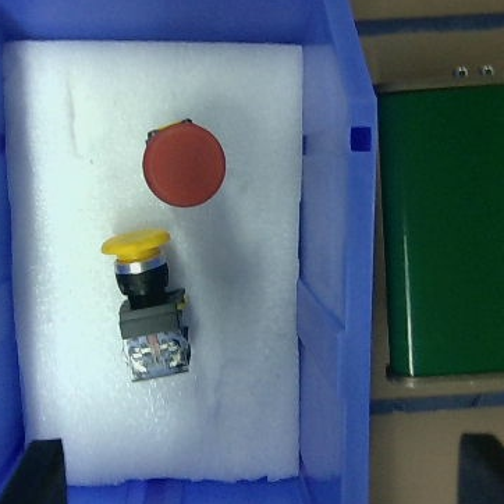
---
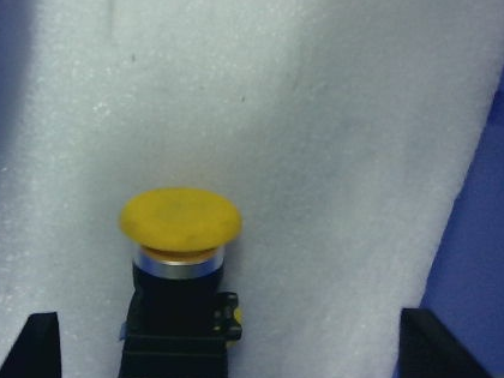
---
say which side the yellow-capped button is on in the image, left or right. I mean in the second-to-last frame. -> left
